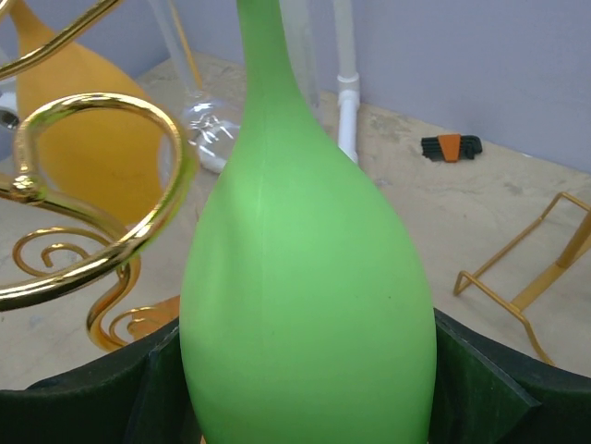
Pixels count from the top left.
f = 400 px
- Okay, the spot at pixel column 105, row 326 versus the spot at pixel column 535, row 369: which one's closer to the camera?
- The spot at pixel column 535, row 369, it seems.
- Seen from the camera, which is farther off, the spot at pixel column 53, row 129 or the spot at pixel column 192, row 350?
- That would be the spot at pixel column 53, row 129.
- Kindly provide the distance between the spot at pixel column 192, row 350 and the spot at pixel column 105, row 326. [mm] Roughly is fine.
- About 392 millimeters, straight-line.
